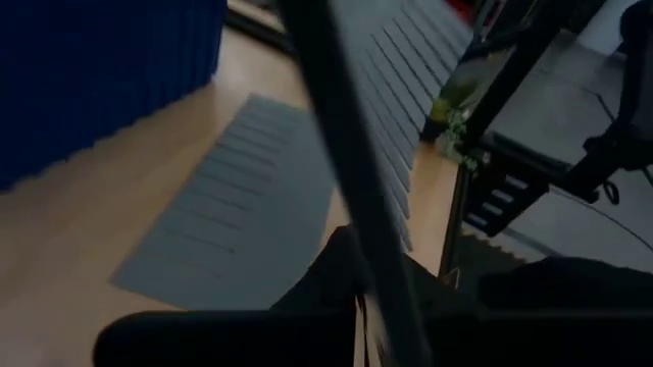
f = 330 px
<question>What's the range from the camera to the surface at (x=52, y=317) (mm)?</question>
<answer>Roughly 279 millimetres.</answer>
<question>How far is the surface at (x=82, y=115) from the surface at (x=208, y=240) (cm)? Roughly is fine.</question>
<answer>Roughly 21 centimetres.</answer>
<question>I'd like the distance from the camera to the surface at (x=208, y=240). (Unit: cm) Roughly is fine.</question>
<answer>Roughly 37 centimetres.</answer>
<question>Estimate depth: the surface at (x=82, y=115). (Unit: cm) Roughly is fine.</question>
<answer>Roughly 38 centimetres.</answer>
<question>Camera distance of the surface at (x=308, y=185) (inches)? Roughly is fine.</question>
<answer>Roughly 19 inches.</answer>
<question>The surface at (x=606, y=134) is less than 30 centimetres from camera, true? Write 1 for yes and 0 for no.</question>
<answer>0</answer>
